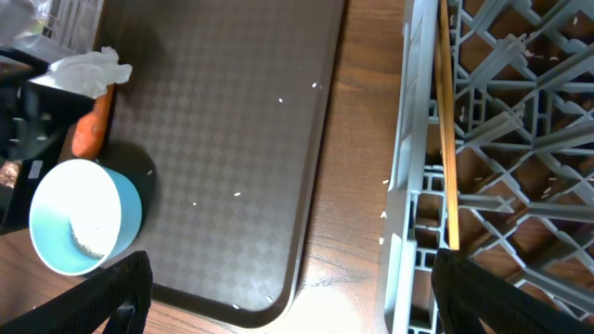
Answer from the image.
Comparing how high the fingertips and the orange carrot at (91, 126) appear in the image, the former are lower.
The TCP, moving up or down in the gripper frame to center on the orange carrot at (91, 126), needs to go 0.03 m down.
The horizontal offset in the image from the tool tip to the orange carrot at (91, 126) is 0.24 m left.
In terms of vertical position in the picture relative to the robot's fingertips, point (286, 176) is further up.
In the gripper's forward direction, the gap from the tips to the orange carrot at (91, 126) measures 0.26 m.
